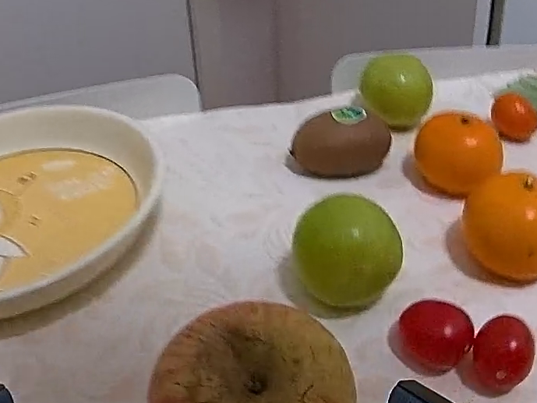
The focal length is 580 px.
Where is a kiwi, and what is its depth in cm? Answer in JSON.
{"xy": [345, 139], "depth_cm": 34.6}
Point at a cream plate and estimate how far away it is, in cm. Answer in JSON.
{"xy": [85, 129], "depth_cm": 39.7}
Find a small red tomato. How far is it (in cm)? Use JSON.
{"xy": [436, 334], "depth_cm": 23.5}
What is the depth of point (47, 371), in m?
0.267
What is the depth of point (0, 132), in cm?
40.4
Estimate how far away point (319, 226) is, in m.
0.261
